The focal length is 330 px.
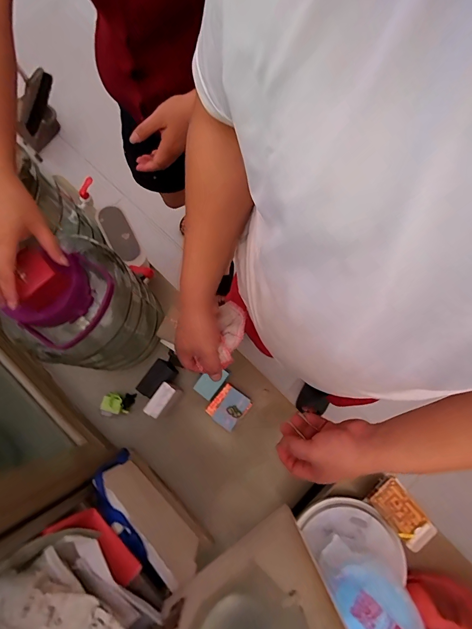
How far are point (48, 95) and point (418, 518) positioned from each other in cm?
205.1

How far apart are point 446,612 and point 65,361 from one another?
2.372ft

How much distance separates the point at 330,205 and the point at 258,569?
1.303ft

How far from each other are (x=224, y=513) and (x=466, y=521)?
1.143 meters

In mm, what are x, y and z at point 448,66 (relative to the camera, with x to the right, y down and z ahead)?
(85, -100, 132)

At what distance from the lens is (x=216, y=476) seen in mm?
819

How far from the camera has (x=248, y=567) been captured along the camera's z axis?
1.300ft

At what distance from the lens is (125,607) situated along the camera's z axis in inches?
16.07

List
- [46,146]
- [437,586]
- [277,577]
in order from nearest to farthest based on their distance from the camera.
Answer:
[277,577] < [437,586] < [46,146]

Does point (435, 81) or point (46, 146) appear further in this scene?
point (46, 146)

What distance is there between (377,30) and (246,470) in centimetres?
87.5

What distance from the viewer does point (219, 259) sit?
0.433 m

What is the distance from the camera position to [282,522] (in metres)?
0.443

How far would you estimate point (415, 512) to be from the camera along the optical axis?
1.813ft

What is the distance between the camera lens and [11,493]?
399 millimetres

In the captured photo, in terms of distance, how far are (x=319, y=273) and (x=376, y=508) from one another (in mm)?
509

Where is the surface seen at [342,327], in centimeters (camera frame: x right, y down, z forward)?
(8.8, 1.0, 27.0)

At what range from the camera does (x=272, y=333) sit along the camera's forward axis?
1.206ft

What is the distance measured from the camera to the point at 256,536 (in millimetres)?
458

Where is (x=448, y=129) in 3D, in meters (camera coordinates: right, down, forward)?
(0.093, -0.080, 0.143)

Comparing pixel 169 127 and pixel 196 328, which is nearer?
pixel 196 328

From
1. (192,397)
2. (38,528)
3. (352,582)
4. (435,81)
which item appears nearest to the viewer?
(435,81)

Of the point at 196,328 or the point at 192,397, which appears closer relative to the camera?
the point at 196,328
